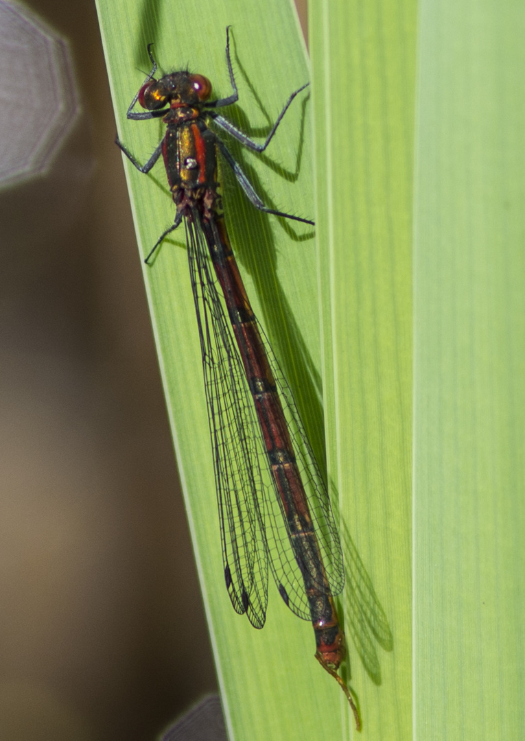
Distance of the spot at pixel (184,160) from the lens? Roughly is fine.

Seen from the camera, the spot at pixel (184,160) lies at a depth of 0.04 m.

What's the distance to the damselfly at (246,385) from the camera position? Roughly is fine.

From the lens, the damselfly at (246,385) is about 0.05 m away.

What distance is the spot at pixel (263,272) from the camera at? Roughly is fine.

From the look of it, the spot at pixel (263,272) is 0.04 m from the camera.

Estimate how far from the lens the spot at pixel (22,94) is. Roughly is fine.

The range from the camera to the spot at pixel (22,94) is 0.06 m.

Depth to the spot at pixel (453,206), please. Roughly is fine.

Along the camera's viewing axis, the spot at pixel (453,206) is 0.03 m out.

I'd like to know the distance between the damselfly at (246,385) and the spot at pixel (453,206). Roughly is fine.

The spot at pixel (453,206) lies at a distance from the damselfly at (246,385) of about 0.02 m.

how far between the spot at pixel (263,272) and the spot at pixel (22,94)
Roughly is fine.

Going straight from the spot at pixel (263,272) to the spot at pixel (22,94) covers 0.03 m.

